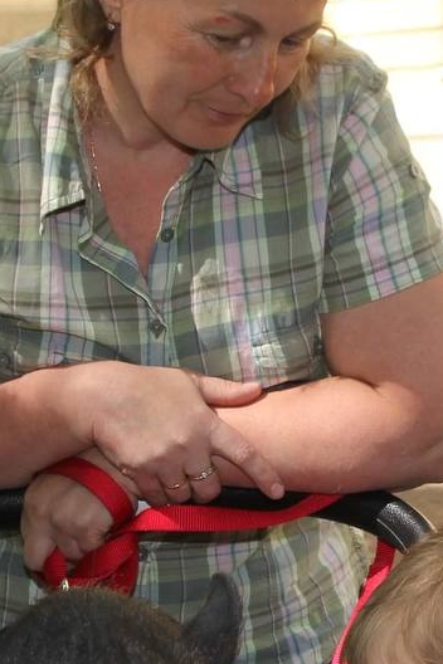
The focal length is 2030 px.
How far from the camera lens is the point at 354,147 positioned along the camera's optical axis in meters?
2.63

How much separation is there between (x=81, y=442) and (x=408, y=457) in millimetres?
431

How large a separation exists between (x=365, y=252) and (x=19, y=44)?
54 centimetres

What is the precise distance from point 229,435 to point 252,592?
36 centimetres

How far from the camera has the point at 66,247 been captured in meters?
2.55

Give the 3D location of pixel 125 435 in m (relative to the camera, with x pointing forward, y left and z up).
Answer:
(2.32, 0.11, -0.12)

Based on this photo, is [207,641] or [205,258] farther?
[205,258]

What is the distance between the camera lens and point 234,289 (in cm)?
260

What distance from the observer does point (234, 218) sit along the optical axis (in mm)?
2608

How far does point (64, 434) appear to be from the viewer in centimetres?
237

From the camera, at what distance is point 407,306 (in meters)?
2.58

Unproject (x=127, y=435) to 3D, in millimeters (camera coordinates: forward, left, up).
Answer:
(2322, 107, -119)

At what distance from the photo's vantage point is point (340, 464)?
2466 mm

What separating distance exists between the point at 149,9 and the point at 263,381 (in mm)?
493

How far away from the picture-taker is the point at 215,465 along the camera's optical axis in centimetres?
238

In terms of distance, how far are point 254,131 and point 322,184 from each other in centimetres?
12

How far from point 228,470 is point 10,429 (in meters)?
0.26

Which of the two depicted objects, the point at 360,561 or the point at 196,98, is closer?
the point at 196,98

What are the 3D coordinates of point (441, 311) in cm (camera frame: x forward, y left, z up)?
(259, -28, 3)

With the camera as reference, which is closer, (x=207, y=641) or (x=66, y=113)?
(x=207, y=641)

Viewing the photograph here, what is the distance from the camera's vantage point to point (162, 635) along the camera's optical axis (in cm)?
214
